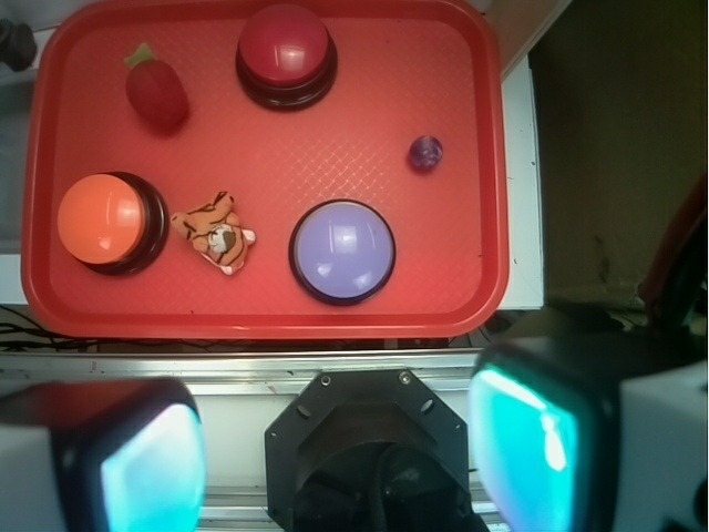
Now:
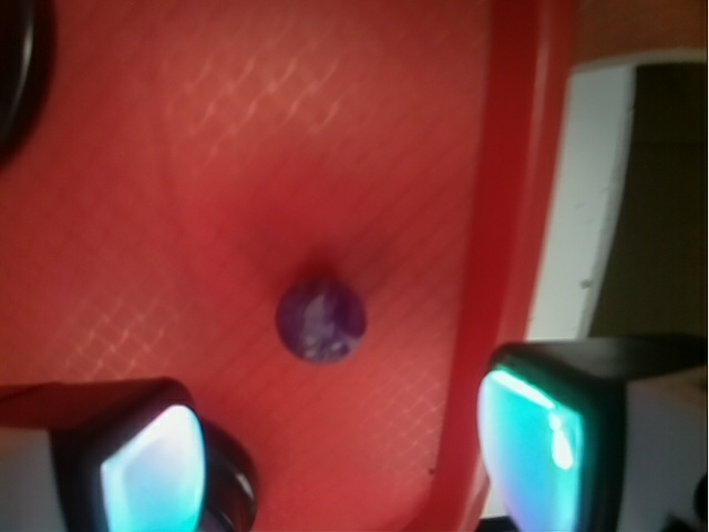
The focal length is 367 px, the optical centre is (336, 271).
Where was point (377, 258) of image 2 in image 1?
[449, 148]
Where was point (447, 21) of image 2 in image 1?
[465, 71]
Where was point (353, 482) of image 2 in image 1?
[447, 261]
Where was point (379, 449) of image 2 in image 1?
[458, 240]
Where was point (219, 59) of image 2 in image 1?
[392, 82]
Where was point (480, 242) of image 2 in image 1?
[488, 140]
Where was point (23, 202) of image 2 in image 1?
[318, 124]
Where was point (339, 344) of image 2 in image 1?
[442, 154]
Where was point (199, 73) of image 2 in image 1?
[386, 86]
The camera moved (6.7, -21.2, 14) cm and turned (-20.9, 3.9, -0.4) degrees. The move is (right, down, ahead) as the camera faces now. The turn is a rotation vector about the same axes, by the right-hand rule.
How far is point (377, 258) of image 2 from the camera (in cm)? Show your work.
Same point in image 1: (449, 148)
Lens distortion: small
Corrected for the turn = (449, 148) rotated by (20.9, -3.9, 0.4) degrees = (445, -25)
Shift in y = -25 − 258 = -283 px
Pixels from centre = -25 − 271 = -296 px
Depth = (focal length × move down − pixels from centre × move ahead) ÷ shift = (367 × (-21.2) − (-296) × 14) ÷ (-283) = (-7780.4 − (-4144)) ÷ (-283) = -3636.4 ÷ (-283) = 12.8 cm
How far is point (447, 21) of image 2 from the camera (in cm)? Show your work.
Same point in image 1: (465, 71)
Lens distortion: too large to triangulate
Estimated depth ≈ 10.6 cm
